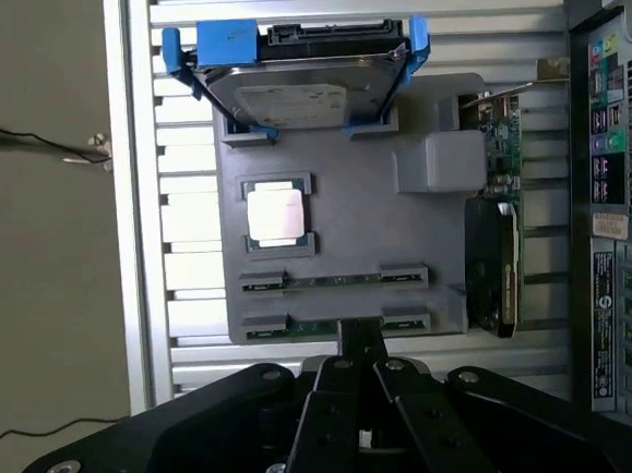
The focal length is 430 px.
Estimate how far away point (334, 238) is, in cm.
34.5
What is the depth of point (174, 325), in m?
0.357
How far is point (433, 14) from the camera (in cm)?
34.9
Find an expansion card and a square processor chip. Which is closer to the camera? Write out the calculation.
Expansion card: pixel (490, 276), depth ≈ 28.7 cm
Square processor chip: pixel (276, 215), depth ≈ 33.0 cm
Compare the depths: 28.7 < 33.0
Closer to the camera: expansion card
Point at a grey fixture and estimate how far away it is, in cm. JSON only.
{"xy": [415, 232], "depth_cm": 34.5}
